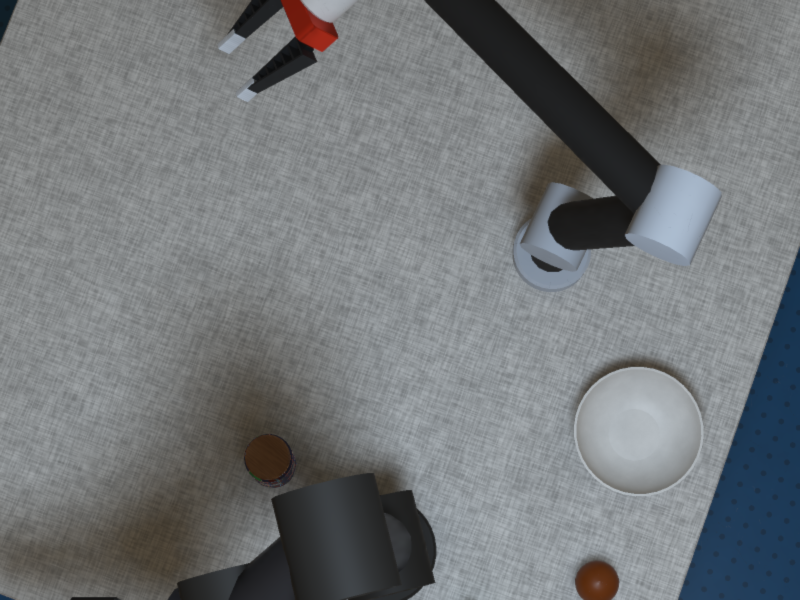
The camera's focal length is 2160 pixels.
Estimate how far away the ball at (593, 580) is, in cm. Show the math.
Real span ≈ 5.5 cm
Edge pixels: (575, 580), (618, 580)
Span in the image = 618 − 575 = 43 px
Depth = focal length × real span ÷ span in the image = 2160 × 5.5 ÷ 43 = 276.3 cm
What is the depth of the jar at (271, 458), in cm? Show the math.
Real span ≈ 6.0 cm
Edge pixels: (253, 477), (287, 443)
Span in the image = √((287 − 253)² + (477 − 443)²) = 48 px
Depth = focal length × real span ÷ span in the image = 2160 × 6.0 ÷ 48 = 270.0 cm
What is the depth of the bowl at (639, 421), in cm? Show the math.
Real span ≈ 16.6 cm
Edge pixels: (639, 367), (639, 495)
Span in the image = 495 − 367 = 128 px
Depth = focal length × real span ÷ span in the image = 2160 × 16.6 ÷ 128 = 280.1 cm
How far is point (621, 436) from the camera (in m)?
2.836
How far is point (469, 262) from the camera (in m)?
2.873
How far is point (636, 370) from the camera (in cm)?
280.2
